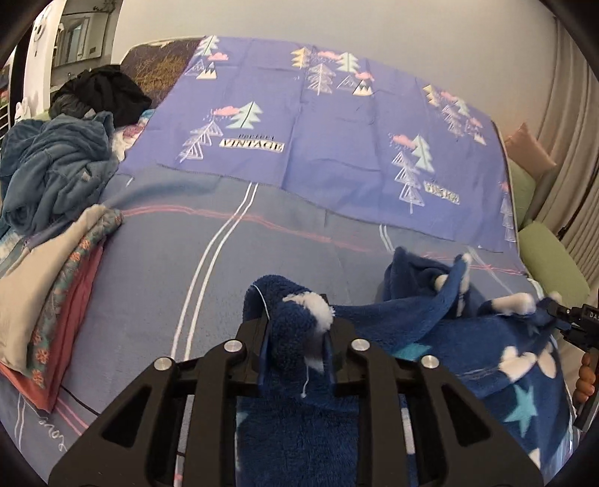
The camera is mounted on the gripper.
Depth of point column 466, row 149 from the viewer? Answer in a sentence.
The distance between the lens and point column 466, row 149 is 27.5 inches.

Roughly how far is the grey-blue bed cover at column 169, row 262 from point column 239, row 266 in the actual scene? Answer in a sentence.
The grey-blue bed cover at column 169, row 262 and point column 239, row 266 are 3.4 inches apart.

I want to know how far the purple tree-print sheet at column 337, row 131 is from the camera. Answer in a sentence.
From the look of it, the purple tree-print sheet at column 337, row 131 is 23.8 inches from the camera.

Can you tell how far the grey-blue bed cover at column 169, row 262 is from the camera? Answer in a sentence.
The distance from the camera to the grey-blue bed cover at column 169, row 262 is 9.4 inches.

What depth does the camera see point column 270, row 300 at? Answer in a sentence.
Point column 270, row 300 appears at a camera distance of 4.1 inches.

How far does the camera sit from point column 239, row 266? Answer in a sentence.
The camera's distance to point column 239, row 266 comes out to 9.7 inches.

